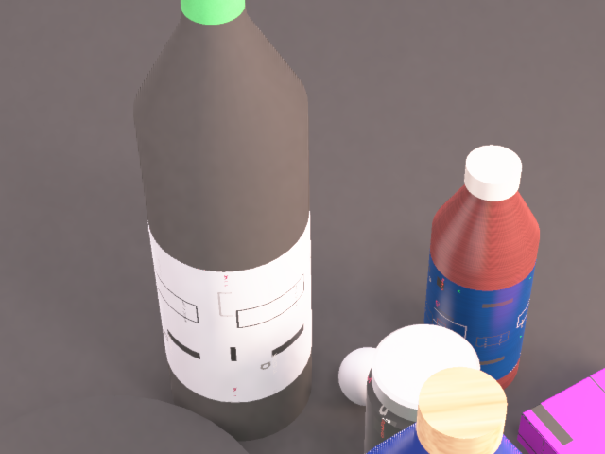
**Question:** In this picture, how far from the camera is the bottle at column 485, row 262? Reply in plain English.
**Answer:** Roughly 75.9 cm.

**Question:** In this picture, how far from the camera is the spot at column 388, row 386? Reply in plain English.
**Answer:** Roughly 71.4 cm.

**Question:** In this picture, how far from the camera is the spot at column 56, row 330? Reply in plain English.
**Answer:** Roughly 89.0 cm.

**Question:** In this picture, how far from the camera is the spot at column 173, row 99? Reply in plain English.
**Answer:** Roughly 65.6 cm.

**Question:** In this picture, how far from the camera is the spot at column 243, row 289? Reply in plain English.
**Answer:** Roughly 72.7 cm.

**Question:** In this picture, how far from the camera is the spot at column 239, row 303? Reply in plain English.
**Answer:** Roughly 73.5 cm.

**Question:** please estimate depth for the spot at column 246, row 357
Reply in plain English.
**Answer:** 76.9 cm from the camera.

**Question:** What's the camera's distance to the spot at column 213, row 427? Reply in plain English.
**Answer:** 81.1 cm.

